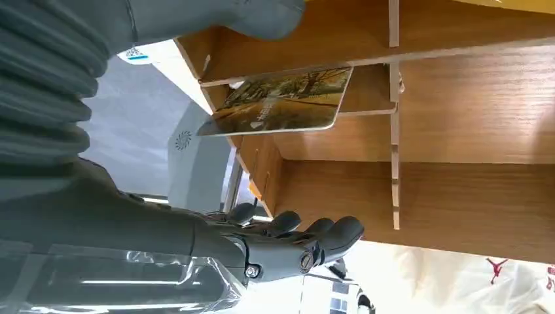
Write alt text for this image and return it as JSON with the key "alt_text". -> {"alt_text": "Dark robotic hand beside a wooden shelf with a picture card poking out of it"}
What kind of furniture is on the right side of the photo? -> It is a wooden shelf unit divided into open compartments.
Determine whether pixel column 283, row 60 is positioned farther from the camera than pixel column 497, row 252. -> no
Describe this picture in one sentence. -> A dark robotic hand is stretched out next to a wooden shelf unit, with a flat card showing an autumn-like outdoor scene sticking out of one compartment.
